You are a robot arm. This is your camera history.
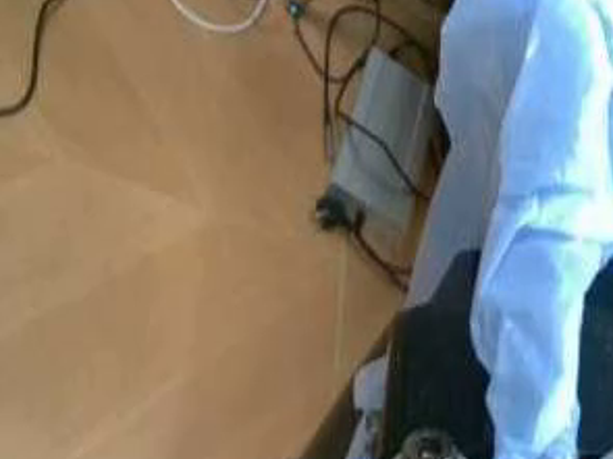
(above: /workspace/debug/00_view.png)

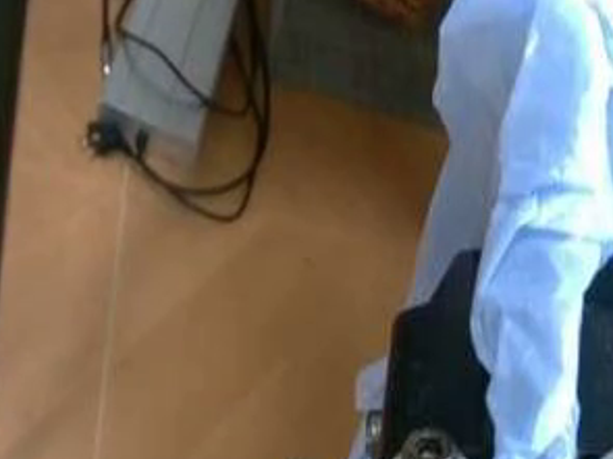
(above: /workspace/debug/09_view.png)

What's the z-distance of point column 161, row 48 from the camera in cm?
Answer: 104.7 centimeters
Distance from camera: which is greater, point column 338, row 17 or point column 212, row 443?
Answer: point column 338, row 17
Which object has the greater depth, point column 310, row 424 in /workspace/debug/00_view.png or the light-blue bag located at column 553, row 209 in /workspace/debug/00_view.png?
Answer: point column 310, row 424 in /workspace/debug/00_view.png
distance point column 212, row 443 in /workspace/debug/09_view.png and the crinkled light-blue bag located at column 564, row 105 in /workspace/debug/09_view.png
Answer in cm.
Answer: 82.2 centimeters
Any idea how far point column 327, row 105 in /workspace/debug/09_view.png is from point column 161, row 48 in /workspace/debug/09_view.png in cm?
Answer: 26.8 centimeters
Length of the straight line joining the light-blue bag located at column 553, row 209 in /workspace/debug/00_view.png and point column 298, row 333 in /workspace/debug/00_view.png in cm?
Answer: 90.0 centimeters
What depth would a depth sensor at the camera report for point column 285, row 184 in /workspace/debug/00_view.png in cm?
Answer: 106.9 centimeters
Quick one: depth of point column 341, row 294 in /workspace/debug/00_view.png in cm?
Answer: 102.2 centimeters
